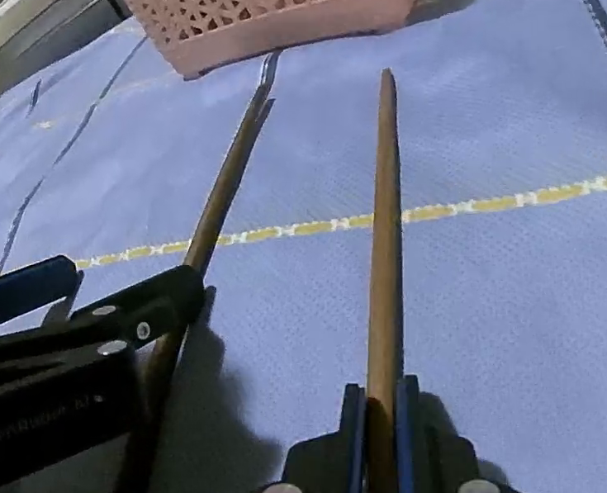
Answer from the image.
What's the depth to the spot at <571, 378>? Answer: Its depth is about 105 millimeters.
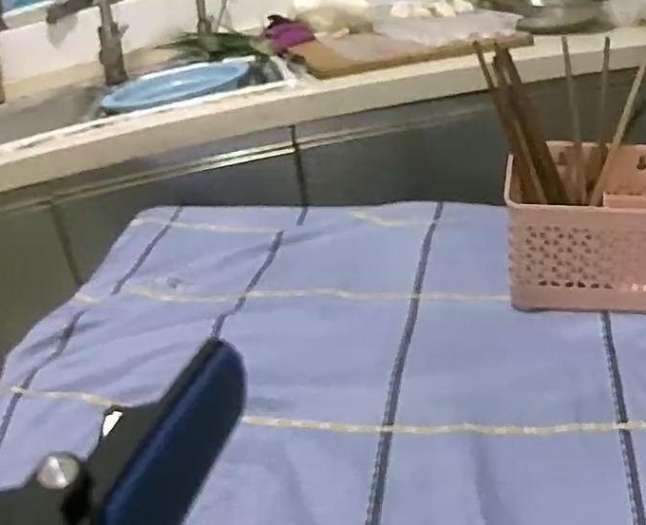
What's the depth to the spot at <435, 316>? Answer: Its depth is about 490 millimeters.
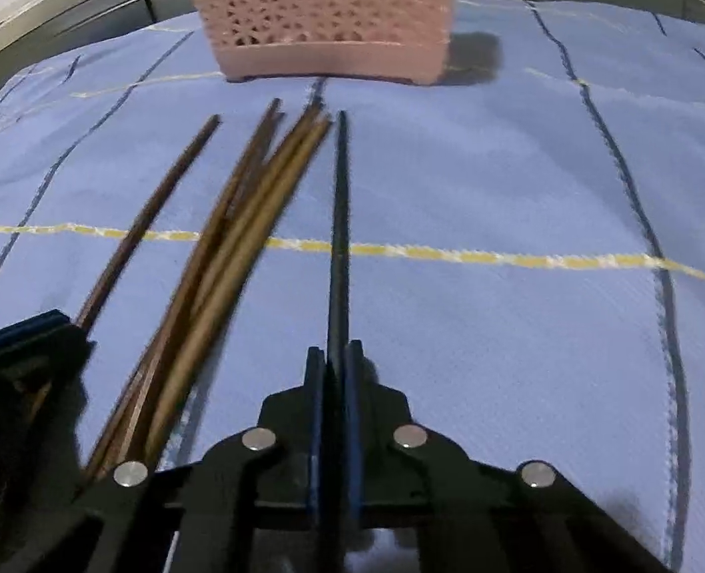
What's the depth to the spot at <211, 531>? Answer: Its depth is about 55 millimeters.
